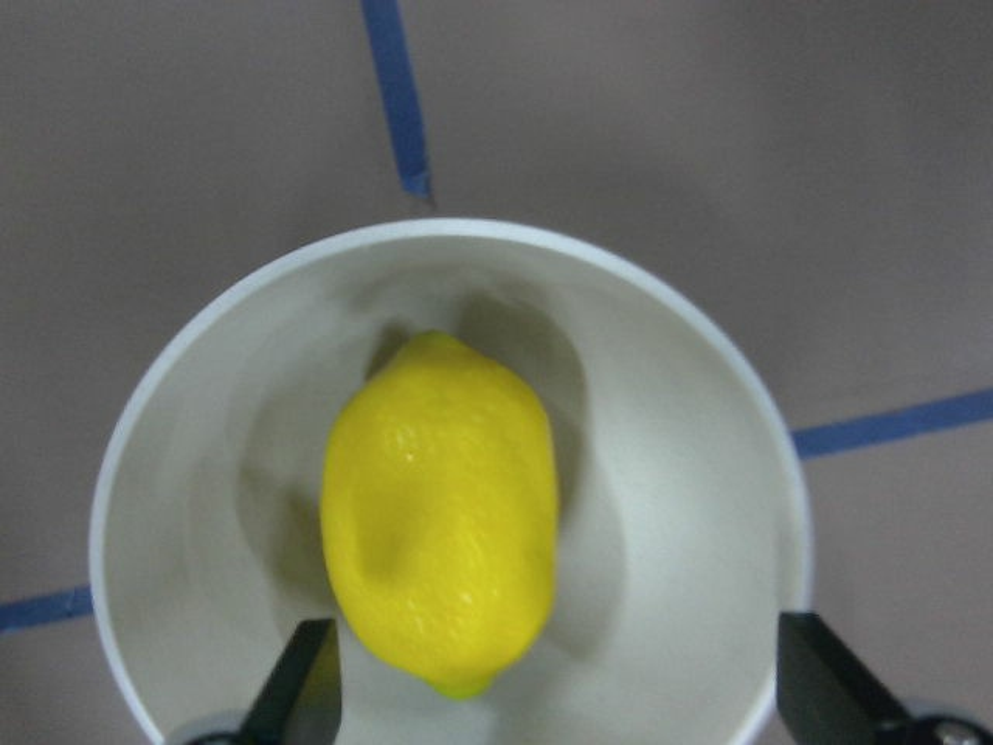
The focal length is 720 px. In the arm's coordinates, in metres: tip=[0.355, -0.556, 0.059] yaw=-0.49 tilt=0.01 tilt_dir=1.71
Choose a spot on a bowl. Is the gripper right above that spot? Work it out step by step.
Bowl: at (685, 526)
Going straight down, the gripper lands at: (550, 612)
Gap right in the image ≈ 0.038 m
Gap up in the image ≈ 0.012 m
Image right, in the arm's axes = (cos(yaw), sin(yaw)) = (cos(-0.49), sin(-0.49)) = (0.882, -0.471)
Image up, in the arm's axes = (-sin(yaw), cos(yaw)) = (0.471, 0.882)
Move = gap right × image right + gap up × image up = 0.038 × (0.882, -0.471) + 0.012 × (0.471, 0.882) = (0.039, -0.007) m
Target = tip + move = (0.355, -0.556) + (0.039, -0.007) = (0.394, -0.563) m
Length of the move = √(0.039² + (-0.007)²) = 0.040 m
Lined up (within 0.02 m)? 0.040 ≥ 0.02, so no
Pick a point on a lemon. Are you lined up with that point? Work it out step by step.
Lemon: at (439, 500)
Going straight down, the gripper lands at: (550, 612)
Gap right in the image ≈ -0.025 m
Gap up in the image ≈ 0.031 m
Image right, in the arm's axes = (cos(yaw), sin(yaw)) = (cos(-0.49), sin(-0.49)) = (0.882, -0.471)
Image up, in the arm's axes = (-sin(yaw), cos(yaw)) = (0.471, 0.882)
Move = gap right × image right + gap up × image up = -0.025 × (0.882, -0.471) + 0.031 × (0.471, 0.882) = (-0.007, 0.039) m
Target = tip + move = (0.355, -0.556) + (-0.007, 0.039) = (0.348, -0.517) m
Length of the move = √((-0.007)² + 0.039²) = 0.040 m
Lined up (within 0.02 m)? 0.040 ≥ 0.02, so no
